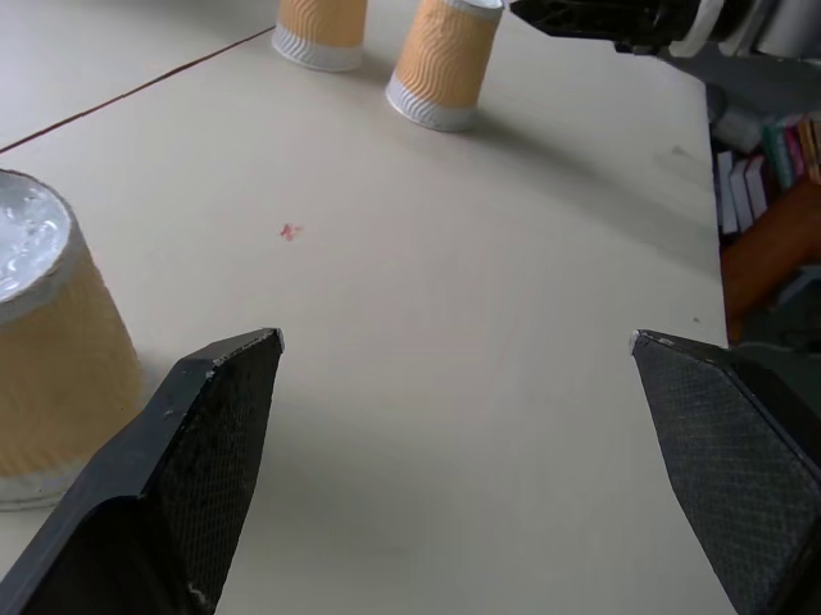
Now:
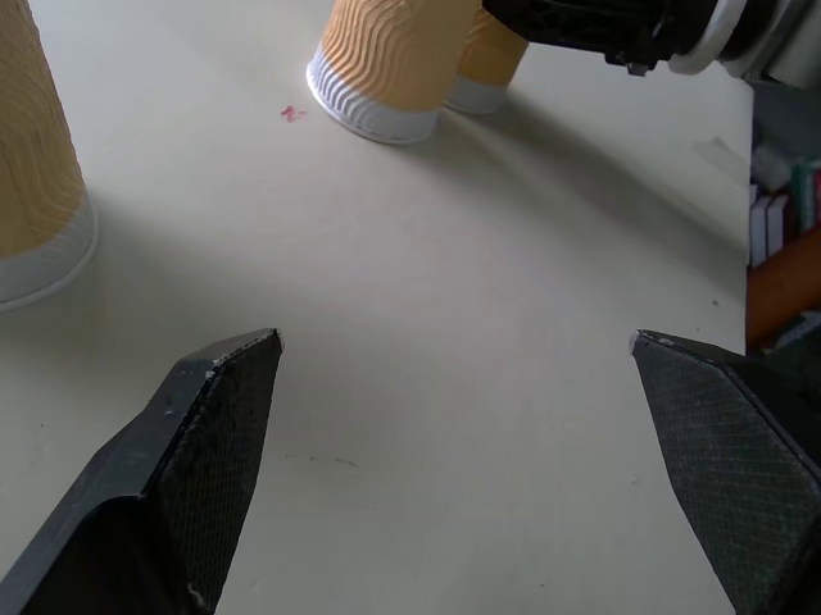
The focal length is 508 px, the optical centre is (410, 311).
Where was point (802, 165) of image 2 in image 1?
[771, 127]
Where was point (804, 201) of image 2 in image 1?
[780, 160]
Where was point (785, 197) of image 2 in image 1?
[761, 158]
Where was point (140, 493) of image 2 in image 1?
on the gripper
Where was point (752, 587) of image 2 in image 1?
on the gripper
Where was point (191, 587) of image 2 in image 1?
on the gripper
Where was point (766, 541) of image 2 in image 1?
on the gripper
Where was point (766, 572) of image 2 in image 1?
on the gripper
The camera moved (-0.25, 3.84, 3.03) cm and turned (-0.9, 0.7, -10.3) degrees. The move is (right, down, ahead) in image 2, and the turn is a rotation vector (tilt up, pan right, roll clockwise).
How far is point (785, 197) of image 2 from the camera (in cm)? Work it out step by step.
Same point in image 1: (761, 158)
Lens distortion: small
Without the rotation = (761, 158) rotated by (0.9, -0.7, 10.3) degrees = (775, 215)
Disparity in y = 215 − 197 = 18 px
Pixels from centre = 215 − 311 = -96 px
Depth = (focal length × move down − pixels from centre × move ahead) ÷ disparity = (508 × 3.84 − (-96) × 3.03) ÷ 18 = (1950.72 − (-290.88)) ÷ 18 = 2241.6 ÷ 18 = 124.5 cm
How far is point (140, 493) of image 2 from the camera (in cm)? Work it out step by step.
Same point in image 1: it moves with the camera, so can't triangulate
Estimated depth ≈ 5.5 cm
